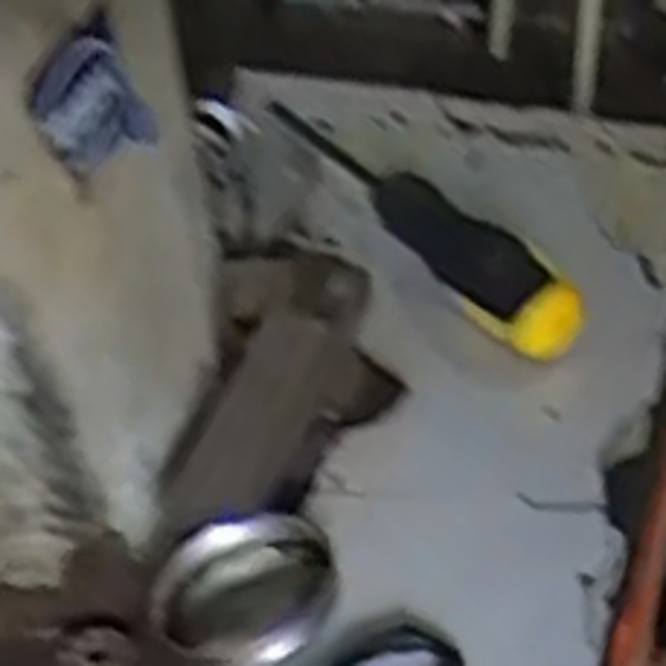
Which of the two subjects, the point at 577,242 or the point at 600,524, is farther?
the point at 577,242

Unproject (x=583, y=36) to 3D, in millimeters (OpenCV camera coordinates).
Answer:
(324, -383, 2123)

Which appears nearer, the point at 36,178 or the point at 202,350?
the point at 36,178

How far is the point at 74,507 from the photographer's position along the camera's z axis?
0.437 m

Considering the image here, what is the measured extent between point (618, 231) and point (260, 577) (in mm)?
235

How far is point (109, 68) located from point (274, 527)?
14.4cm

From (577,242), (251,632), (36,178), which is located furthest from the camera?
(577,242)

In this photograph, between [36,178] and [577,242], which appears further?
[577,242]

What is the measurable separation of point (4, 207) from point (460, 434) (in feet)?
0.639

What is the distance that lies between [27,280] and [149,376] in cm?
7.3

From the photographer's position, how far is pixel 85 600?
462 millimetres

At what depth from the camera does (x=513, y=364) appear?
0.551 m

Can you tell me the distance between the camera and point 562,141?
26.56 inches

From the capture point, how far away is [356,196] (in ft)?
2.063

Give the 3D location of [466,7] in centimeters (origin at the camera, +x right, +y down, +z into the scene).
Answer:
(18.5, -44.8, 227.4)

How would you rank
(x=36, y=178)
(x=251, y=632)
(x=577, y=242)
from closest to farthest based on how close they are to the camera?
(x=36, y=178) < (x=251, y=632) < (x=577, y=242)

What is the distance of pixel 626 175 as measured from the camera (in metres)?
0.662

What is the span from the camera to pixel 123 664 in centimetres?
45.0

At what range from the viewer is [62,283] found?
40.1 centimetres

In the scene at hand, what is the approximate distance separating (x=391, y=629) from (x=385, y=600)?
0.054 ft

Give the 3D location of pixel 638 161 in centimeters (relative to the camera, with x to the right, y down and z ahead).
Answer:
(12.5, -7.0, 66.7)

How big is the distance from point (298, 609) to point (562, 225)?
0.218m

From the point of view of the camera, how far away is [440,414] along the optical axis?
53.0cm
